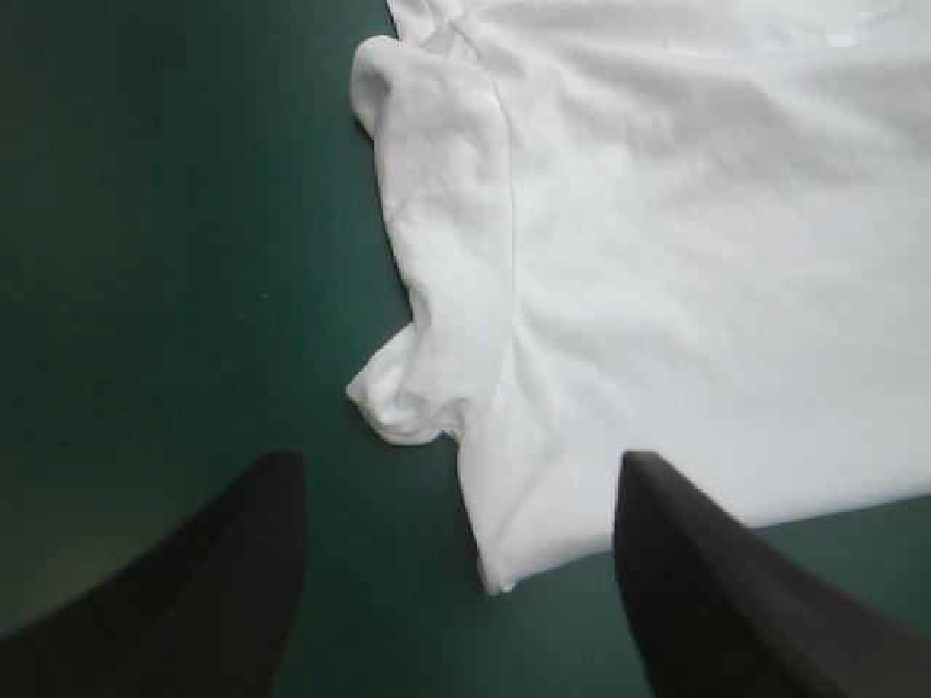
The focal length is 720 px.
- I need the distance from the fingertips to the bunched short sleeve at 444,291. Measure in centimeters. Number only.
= 20.8
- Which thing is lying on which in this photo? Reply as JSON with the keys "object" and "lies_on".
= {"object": "white shirt", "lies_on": "dark green surface"}
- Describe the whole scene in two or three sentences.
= A white short-sleeved shirt is spread on a dark green surface, running out of view on the right. Its sleeve is creased and bunched up. Two dark gripper fingers reach in from the bottom of the view.
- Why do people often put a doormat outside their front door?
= It lets people wipe dirt off their shoes before coming inside.
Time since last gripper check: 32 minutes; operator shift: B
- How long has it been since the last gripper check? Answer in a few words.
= 32 minutes
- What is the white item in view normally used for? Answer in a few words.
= Wearing on the upper body
